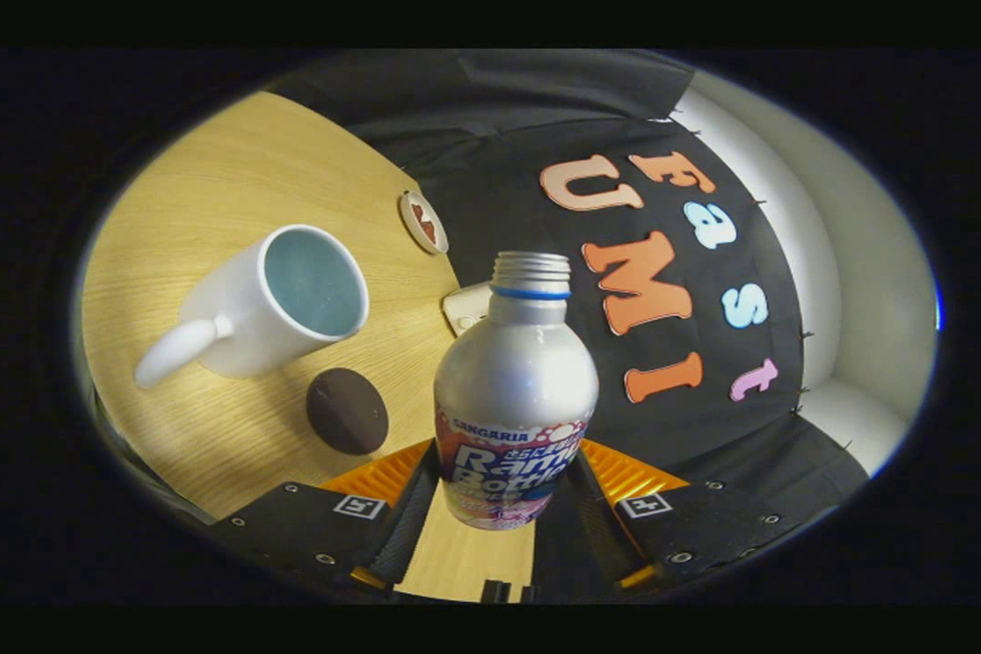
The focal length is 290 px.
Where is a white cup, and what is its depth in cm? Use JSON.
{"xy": [269, 304], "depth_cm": 9.6}
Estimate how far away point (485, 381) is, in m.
0.10
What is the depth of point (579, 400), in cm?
10.4
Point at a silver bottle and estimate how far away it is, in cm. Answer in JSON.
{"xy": [515, 381], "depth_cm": 9.7}
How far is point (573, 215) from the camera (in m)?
0.84
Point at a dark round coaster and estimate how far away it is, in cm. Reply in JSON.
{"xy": [347, 411], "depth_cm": 22.7}
